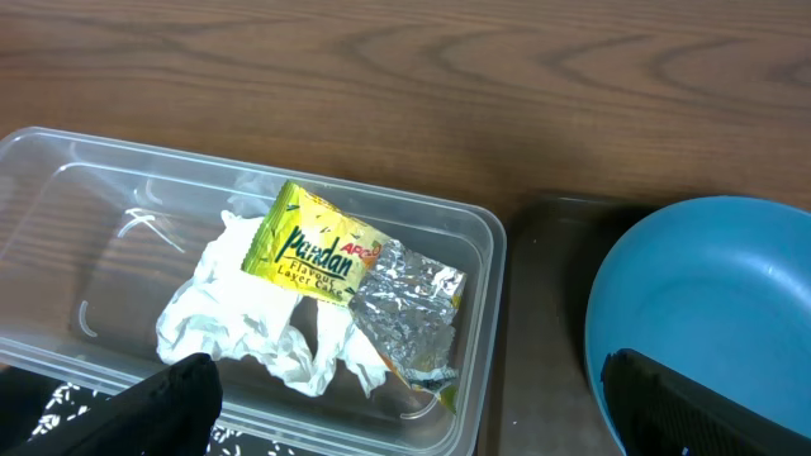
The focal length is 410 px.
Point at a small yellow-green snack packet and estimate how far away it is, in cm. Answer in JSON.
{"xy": [313, 252], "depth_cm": 24.1}
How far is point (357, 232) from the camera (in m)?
0.243
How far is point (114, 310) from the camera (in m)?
0.316
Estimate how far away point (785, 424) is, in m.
0.254
